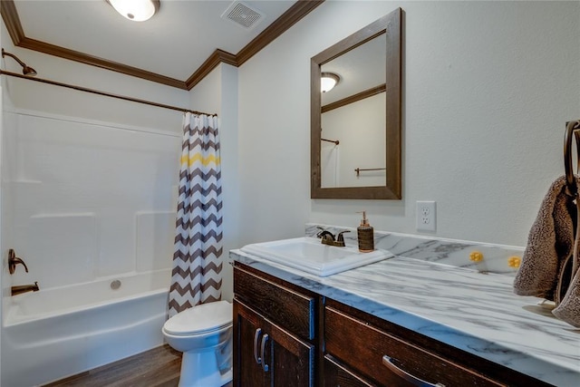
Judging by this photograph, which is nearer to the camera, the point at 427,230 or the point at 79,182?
the point at 427,230

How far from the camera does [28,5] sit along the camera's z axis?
66.2 inches

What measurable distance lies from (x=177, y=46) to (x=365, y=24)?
159 cm

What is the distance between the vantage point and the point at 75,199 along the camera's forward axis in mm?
2268

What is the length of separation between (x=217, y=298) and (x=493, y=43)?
225 centimetres

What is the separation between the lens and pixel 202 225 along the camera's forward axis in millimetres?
2098

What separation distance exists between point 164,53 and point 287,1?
1230 millimetres

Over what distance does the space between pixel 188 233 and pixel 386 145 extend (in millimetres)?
1649

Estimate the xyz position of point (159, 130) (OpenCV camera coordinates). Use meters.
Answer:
(-1.37, -0.66, 2.71)

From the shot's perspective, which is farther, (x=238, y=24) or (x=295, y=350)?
(x=238, y=24)

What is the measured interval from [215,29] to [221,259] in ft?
5.79

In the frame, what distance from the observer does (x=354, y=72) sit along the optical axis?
54.2 inches

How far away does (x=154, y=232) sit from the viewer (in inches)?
104

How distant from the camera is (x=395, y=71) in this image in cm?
117

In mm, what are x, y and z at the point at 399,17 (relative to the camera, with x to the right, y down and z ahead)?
(490, -789, 1160)

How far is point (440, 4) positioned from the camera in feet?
3.46

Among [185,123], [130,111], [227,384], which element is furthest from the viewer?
[130,111]

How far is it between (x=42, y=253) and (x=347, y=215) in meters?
2.47

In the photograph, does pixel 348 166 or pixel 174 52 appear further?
pixel 174 52

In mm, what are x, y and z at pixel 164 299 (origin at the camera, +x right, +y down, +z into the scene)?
(-1029, 869, 2119)

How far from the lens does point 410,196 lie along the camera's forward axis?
1139 millimetres

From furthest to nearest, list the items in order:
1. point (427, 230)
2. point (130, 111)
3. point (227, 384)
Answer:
point (130, 111) > point (227, 384) > point (427, 230)

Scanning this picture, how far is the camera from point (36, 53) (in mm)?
2102
